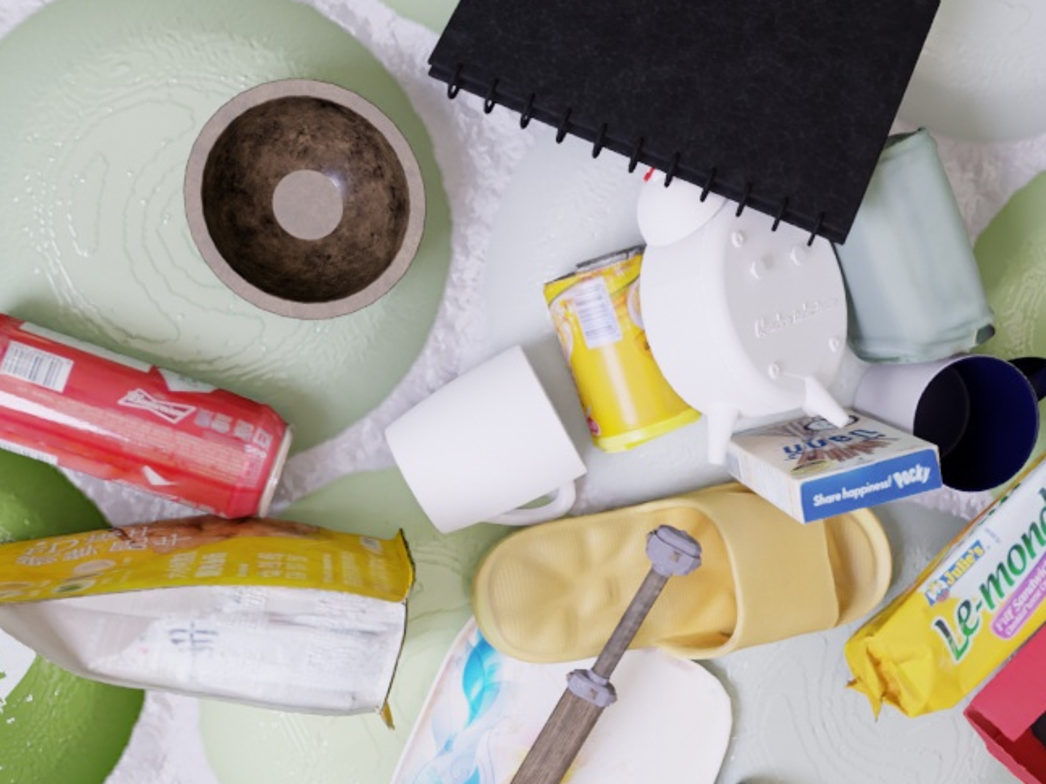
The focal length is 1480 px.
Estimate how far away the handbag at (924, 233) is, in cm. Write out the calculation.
Edge pixels: (894, 134), (962, 354)
True size ~ 13.2 cm
Size in pixels = sqrt((962 - 894)**2 + (354 - 134)**2) = 230 px
Depth = focal length * true size / size in pixels = 1480 * 13.2 / 230 = 84.9 cm
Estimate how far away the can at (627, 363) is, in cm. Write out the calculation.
Edge pixels: (589, 260), (649, 440)
True size ~ 10.8 cm
Size in pixels = sqrt((649 - 589)**2 + (440 - 260)**2) = 190 px
Depth = focal length * true size / size in pixels = 1480 * 10.8 / 190 = 84.1 cm
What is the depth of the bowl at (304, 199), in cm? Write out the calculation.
Edge pixels: (183, 199), (426, 199)
True size ~ 12.9 cm
Size in pixels = 426 - 183 = 243 px
Depth = focal length * true size / size in pixels = 1480 * 12.9 / 243 = 78.6 cm
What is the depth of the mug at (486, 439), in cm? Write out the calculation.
Edge pixels: (466, 371), (549, 520)
True size ~ 9.7 cm
Size in pixels = sqrt((549 - 466)**2 + (520 - 371)**2) = 171 px
Depth = focal length * true size / size in pixels = 1480 * 9.7 / 171 = 84.0 cm
